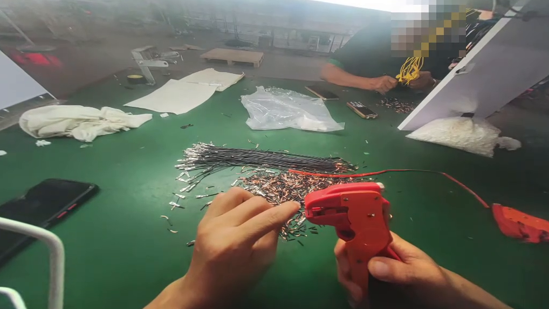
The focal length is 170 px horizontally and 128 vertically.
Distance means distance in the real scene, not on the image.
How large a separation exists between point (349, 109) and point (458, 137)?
30.6 cm

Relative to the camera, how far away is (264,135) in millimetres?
426

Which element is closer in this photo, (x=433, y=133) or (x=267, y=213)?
(x=267, y=213)

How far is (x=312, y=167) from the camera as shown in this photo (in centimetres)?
33.8

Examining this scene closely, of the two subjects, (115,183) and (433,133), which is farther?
(433,133)

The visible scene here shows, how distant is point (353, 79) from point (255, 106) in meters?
0.54

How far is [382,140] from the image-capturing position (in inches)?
17.31

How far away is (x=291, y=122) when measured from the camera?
0.46m

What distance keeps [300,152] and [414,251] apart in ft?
0.87

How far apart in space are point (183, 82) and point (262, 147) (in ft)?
1.72

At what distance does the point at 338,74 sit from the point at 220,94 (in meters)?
0.54

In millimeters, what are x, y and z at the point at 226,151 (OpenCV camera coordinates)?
(-96, -8, 359)

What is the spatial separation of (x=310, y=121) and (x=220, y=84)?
1.430ft

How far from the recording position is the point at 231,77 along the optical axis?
0.71m

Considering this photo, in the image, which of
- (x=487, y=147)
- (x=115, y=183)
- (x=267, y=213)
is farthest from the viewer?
(x=487, y=147)

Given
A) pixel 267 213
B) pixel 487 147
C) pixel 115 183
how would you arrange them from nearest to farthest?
pixel 267 213
pixel 115 183
pixel 487 147

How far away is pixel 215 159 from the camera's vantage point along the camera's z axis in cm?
34.4

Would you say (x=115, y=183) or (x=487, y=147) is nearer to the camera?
(x=115, y=183)

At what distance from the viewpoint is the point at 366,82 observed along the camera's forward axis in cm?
67.7

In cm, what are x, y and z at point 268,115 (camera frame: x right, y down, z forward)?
(-1.4, -13.9, 44.9)

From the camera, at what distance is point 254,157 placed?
346mm

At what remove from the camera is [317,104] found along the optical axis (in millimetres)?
551

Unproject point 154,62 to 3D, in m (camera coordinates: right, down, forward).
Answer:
(-0.387, -0.398, 0.566)
